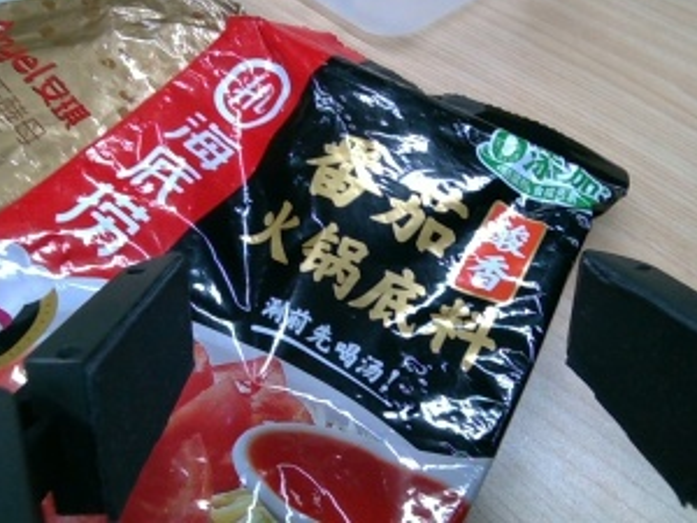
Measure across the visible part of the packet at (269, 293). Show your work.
Actual size ≈ 13.5 cm
Endpoints: (45, 182), (511, 413)
Size in pixels = √((511 − 45)² + (413 − 182)²) = 520 px
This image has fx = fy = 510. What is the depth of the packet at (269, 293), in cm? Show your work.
Distance = focal length × actual size / size in pixels = 510 × 13.5 / 520 = 13.2 cm
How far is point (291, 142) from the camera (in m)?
0.154
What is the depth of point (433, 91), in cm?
21.4
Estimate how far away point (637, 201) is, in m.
0.183
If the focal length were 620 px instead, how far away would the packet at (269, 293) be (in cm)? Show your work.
Distance = focal length × actual size / size in pixels = 620 × 13.5 / 520 = 16.1 cm
